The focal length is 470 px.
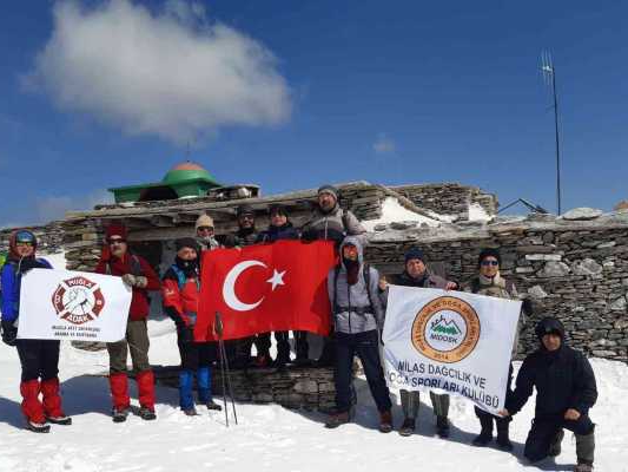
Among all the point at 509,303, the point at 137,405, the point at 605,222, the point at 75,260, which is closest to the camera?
the point at 509,303

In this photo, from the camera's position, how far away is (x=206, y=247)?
6.31 m

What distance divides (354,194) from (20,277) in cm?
651

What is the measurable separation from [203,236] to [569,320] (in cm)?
592

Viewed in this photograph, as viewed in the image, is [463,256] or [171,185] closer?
[463,256]

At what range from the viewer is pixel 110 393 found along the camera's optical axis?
21.0ft

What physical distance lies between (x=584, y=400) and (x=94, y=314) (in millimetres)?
5124

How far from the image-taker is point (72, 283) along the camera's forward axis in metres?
5.24

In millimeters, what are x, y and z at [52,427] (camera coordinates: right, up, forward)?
(-2737, -2008, 5018)

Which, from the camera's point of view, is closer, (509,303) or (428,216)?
(509,303)

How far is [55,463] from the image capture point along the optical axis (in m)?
4.01

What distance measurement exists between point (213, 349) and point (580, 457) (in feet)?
13.7

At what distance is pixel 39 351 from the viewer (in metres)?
5.00

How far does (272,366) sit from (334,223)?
2.10 meters

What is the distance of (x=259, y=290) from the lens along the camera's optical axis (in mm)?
5989

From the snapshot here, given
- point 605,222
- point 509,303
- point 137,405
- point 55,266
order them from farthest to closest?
point 55,266, point 605,222, point 137,405, point 509,303

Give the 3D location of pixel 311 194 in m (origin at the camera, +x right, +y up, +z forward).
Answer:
(-0.04, 0.88, 9.86)

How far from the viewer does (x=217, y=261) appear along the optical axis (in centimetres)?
604

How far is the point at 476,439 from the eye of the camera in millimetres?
4919

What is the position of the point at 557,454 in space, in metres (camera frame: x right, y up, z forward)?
(2.47, -2.21, 4.60)

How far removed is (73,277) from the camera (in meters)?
5.26

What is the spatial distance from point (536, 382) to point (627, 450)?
5.03ft
